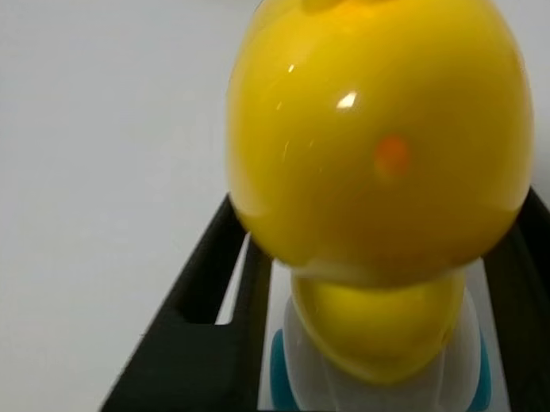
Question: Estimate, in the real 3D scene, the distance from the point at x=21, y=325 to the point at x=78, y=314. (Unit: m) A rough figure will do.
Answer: 0.02 meters

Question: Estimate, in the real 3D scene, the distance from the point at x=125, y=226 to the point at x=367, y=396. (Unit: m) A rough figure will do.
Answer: 0.13 meters

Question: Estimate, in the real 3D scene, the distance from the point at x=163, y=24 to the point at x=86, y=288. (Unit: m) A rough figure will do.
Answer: 0.15 meters

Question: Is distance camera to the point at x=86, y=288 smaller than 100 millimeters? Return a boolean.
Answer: False

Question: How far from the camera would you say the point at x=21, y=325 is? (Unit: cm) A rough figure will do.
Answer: 21 centimeters

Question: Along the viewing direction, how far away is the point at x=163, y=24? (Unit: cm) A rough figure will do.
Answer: 28 centimeters

